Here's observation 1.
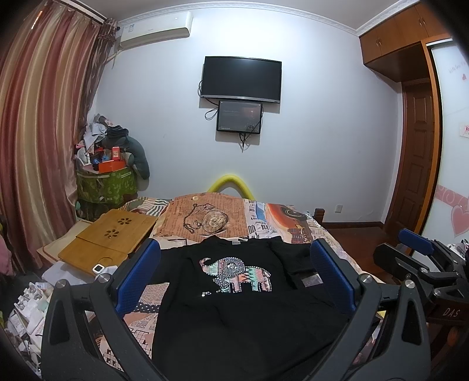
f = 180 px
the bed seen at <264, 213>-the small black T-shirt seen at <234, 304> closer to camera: The small black T-shirt
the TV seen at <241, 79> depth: 139 centimeters
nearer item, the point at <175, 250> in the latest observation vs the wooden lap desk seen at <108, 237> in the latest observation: The point at <175, 250> in the latest observation
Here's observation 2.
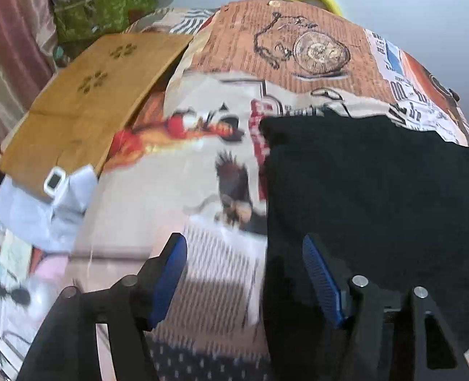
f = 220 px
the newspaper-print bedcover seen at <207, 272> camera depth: 17 centimeters
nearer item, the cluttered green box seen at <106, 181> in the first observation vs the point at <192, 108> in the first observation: The cluttered green box seen at <106, 181> in the first observation
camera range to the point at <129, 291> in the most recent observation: 7 centimeters
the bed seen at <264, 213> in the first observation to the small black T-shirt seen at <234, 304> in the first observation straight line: 63 centimeters
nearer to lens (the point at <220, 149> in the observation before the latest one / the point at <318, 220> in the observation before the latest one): The point at <318, 220> in the observation before the latest one
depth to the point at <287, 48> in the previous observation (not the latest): 134 centimeters
